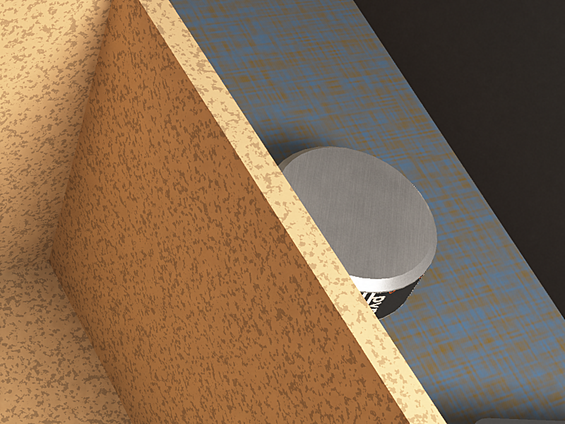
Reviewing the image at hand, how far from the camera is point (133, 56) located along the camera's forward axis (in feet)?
1.238

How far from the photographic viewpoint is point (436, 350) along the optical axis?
532 millimetres

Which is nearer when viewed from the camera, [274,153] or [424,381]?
[424,381]

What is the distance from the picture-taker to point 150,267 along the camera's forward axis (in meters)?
0.407

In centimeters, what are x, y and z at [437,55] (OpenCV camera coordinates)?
(10.0, -10.0, 72.4)

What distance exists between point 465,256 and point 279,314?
256 millimetres

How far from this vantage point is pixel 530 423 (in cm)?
47.4

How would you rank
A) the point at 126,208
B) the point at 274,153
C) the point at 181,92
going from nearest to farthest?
the point at 181,92, the point at 126,208, the point at 274,153

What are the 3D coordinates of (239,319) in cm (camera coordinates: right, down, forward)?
(-1.4, 3.4, 36.0)

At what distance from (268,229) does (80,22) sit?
107 mm

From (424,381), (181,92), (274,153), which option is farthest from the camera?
(274,153)

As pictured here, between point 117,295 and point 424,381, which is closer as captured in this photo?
point 117,295

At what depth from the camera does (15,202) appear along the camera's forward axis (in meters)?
0.446

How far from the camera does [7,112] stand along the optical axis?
1.311ft

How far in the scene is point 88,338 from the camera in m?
0.476

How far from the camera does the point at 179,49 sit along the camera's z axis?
35.6cm

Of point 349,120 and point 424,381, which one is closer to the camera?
point 424,381

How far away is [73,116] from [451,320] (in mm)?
222

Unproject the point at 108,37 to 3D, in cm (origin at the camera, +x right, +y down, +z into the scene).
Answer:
(-6.0, -6.0, 39.0)

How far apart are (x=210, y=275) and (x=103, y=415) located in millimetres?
117

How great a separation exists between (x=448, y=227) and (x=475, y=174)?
13.7cm

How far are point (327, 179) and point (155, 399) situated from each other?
14.8cm

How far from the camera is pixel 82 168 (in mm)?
438
